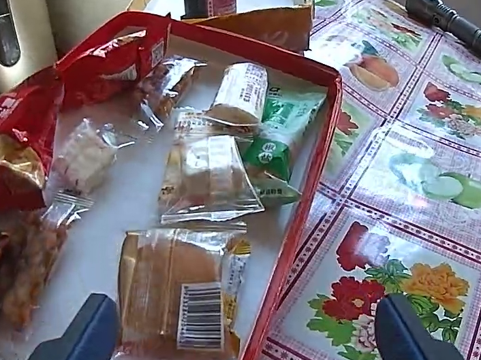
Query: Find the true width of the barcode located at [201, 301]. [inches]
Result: Around 0.7 inches
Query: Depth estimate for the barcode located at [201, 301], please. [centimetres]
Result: Around 17.1 centimetres
